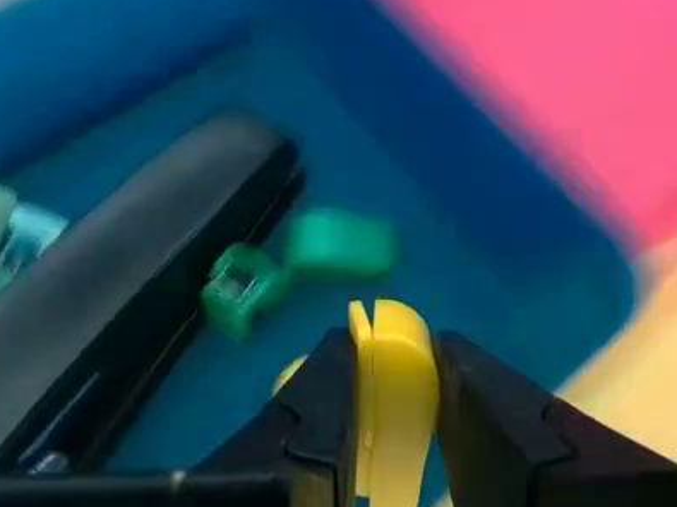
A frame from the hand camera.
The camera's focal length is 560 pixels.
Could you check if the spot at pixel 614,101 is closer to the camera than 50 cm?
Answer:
yes
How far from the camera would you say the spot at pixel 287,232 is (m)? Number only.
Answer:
0.214
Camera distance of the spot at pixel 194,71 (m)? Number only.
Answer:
0.233
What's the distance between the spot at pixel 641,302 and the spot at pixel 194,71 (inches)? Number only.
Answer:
7.4
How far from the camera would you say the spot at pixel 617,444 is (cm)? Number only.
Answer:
6.3
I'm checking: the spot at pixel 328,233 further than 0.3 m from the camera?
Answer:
no
